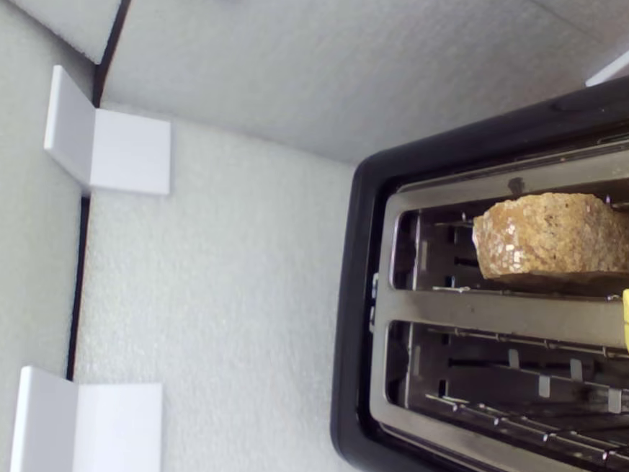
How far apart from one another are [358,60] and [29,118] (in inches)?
10.81

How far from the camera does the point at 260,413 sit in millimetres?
498

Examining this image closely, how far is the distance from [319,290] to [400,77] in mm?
233

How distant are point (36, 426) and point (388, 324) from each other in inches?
9.96

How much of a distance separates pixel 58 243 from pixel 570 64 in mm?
471

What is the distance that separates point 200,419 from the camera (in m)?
0.471

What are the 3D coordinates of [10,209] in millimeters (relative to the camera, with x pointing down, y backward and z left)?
(-19, -403, 221)

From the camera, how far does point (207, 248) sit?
1.724 feet

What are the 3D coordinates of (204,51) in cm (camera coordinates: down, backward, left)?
(-16.0, -47.4, 9.5)

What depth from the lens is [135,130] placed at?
0.527m

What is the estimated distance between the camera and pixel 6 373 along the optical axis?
0.368 meters

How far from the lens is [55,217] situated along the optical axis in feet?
1.463

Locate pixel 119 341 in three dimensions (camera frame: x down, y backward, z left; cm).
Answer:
(9.0, -46.3, 16.5)

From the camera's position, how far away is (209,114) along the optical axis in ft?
1.813

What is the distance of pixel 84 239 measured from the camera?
478 mm

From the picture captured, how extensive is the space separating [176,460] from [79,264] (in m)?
0.184

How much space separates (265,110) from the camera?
1.794ft

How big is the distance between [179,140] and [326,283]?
21.2 cm

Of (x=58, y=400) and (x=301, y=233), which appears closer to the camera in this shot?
(x=58, y=400)

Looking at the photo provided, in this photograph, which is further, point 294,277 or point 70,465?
point 294,277
